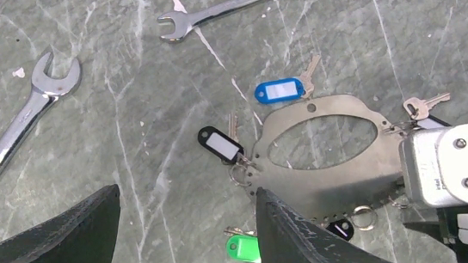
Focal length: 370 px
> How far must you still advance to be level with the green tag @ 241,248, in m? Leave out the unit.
0.063
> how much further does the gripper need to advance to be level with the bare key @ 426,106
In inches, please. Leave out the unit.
7.6
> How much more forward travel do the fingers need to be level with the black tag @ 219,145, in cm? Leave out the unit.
14.8
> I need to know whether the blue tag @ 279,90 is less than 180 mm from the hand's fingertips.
No.
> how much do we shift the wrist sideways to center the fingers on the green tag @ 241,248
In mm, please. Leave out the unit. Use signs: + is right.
41
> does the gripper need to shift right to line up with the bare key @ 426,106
Yes.
